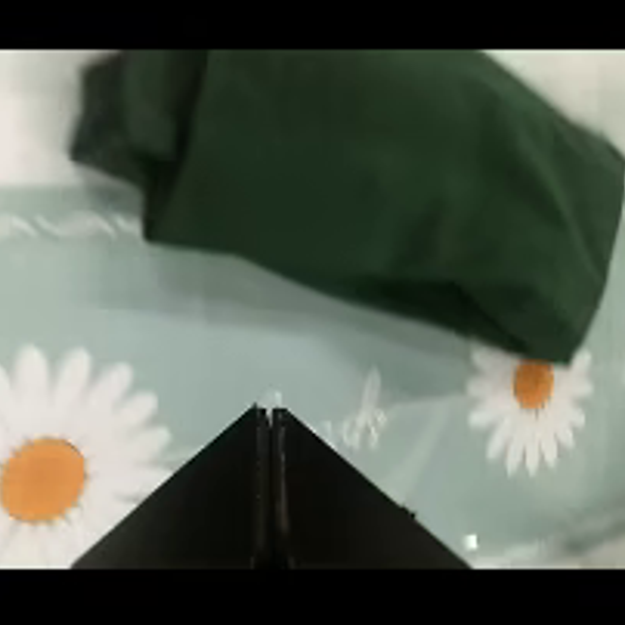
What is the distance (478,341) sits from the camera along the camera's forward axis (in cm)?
45.9

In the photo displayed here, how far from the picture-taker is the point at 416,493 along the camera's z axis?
0.431 m

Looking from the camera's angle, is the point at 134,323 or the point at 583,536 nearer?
the point at 134,323

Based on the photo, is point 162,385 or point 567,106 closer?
point 162,385

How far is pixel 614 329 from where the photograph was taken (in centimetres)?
53.2

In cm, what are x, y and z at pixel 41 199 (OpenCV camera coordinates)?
(-11.6, -4.9, 31.6)

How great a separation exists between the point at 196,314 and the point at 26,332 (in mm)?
80

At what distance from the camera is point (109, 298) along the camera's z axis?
13.03 inches

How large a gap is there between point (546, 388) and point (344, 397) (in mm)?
163

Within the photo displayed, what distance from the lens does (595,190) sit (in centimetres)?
47.0

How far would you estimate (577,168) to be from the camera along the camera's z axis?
456 millimetres

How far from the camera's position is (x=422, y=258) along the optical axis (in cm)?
40.0

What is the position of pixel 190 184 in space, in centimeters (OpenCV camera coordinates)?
(-5.6, -5.9, 33.8)

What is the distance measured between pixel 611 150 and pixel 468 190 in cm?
16.5

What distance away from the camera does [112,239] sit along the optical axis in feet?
1.092

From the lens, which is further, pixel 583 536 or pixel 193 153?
pixel 583 536

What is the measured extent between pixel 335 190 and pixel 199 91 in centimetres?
8.1

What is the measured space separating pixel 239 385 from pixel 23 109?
0.524 ft

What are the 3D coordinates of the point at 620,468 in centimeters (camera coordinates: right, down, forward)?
(21.9, 11.2, 53.8)

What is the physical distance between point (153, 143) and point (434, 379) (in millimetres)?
214

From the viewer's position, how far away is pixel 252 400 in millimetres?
370
